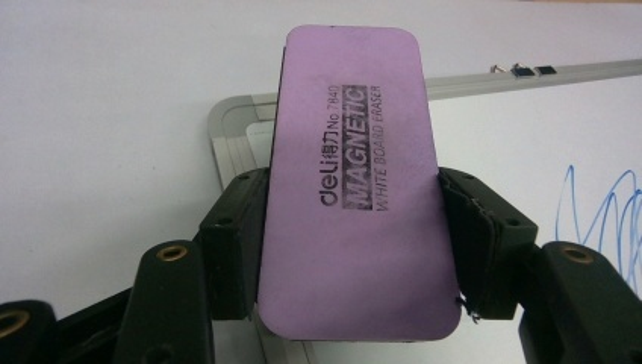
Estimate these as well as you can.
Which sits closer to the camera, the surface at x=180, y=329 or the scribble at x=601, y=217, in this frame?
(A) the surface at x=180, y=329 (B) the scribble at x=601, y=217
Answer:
(A)
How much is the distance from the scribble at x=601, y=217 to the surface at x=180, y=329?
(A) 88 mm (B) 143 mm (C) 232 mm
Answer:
(C)
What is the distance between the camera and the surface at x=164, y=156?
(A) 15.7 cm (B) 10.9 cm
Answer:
(A)
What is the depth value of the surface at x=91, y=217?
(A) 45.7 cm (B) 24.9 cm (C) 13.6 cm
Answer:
(C)
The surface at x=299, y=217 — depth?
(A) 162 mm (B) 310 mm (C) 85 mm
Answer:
(C)
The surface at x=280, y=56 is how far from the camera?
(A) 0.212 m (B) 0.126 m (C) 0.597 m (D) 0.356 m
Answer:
(A)
